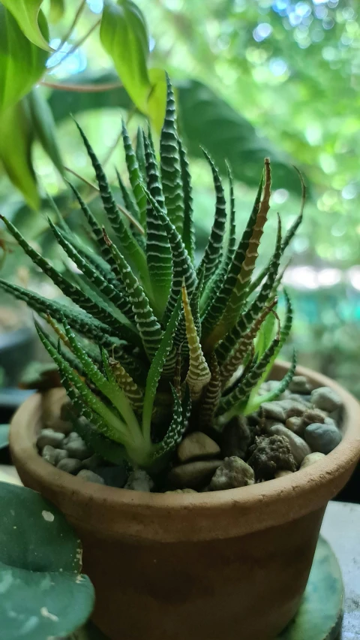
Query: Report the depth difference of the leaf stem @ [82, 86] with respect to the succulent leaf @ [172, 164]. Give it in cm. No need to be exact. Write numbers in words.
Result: Nine centimetres.
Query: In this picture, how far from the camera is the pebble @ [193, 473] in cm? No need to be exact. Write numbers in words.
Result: Twenty-three centimetres.
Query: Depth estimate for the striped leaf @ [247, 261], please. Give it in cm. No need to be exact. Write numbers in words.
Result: Twenty-two centimetres.
